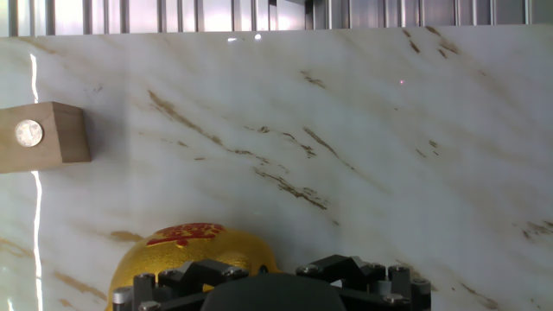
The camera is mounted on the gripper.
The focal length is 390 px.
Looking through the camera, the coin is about 36.0 cm away.
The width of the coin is 2.5 cm.
